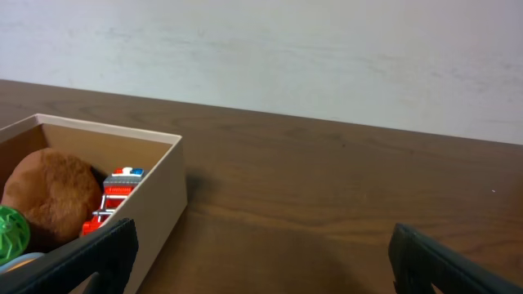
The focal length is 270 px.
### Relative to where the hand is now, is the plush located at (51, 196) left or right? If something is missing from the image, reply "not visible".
Left

